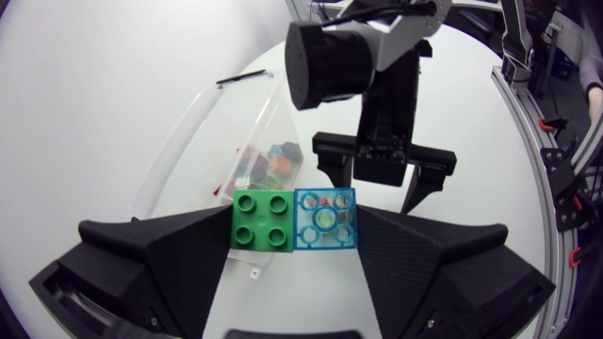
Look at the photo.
the point at (x=433, y=104) depth from viewpoint - 37.7 cm.
the point at (x=305, y=286) to the point at (x=433, y=104) dist - 42.5 cm.
the point at (x=169, y=145) observed depth - 31.0 cm.
the point at (x=227, y=65) distance to camera - 78.2 cm.
